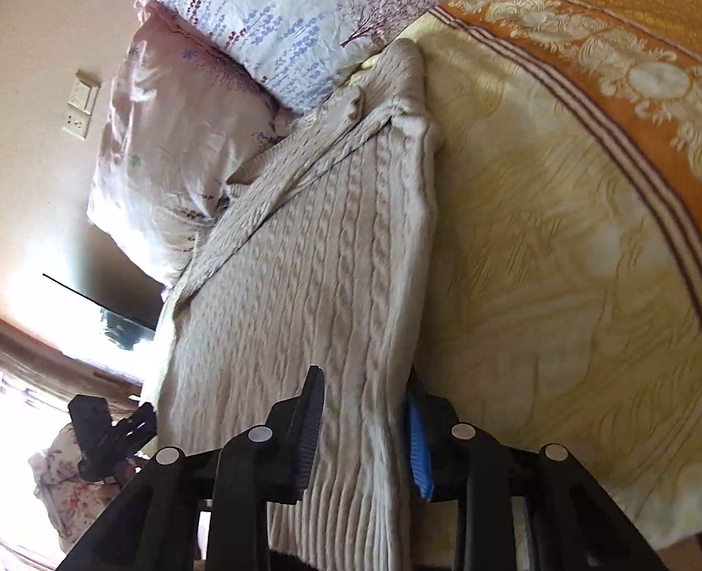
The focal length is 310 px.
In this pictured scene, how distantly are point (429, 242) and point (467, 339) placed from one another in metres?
0.043

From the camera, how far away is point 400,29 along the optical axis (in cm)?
29.8

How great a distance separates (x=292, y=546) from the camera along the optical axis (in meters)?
0.115

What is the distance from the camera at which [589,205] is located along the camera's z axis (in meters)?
0.090

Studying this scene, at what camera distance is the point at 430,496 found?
0.061 meters

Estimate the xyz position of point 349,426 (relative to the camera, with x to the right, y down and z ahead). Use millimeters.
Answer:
(-1, 61, 126)

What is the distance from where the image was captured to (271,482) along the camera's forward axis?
0.205ft

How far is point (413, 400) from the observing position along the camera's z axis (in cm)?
9.3

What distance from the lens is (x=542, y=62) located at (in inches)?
5.09

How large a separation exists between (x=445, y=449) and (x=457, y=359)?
45mm

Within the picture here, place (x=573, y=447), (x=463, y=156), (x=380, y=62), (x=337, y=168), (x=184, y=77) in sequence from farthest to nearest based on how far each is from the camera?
(x=184, y=77)
(x=380, y=62)
(x=337, y=168)
(x=463, y=156)
(x=573, y=447)

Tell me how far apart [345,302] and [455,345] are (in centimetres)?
7.0

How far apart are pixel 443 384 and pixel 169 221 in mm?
598

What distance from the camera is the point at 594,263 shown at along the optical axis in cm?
8.3

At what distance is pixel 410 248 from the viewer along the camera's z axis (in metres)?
0.128

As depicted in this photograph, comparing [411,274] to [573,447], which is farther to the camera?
[411,274]

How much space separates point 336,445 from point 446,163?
0.157m

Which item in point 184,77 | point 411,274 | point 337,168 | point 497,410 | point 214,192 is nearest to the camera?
point 497,410

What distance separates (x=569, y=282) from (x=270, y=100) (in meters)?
0.523

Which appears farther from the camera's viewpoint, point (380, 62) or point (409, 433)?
point (380, 62)

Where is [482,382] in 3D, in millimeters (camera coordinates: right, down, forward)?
(46, 34, 98)

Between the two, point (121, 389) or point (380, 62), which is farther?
point (121, 389)

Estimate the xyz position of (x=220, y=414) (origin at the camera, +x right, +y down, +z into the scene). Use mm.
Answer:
(-109, 106, 228)
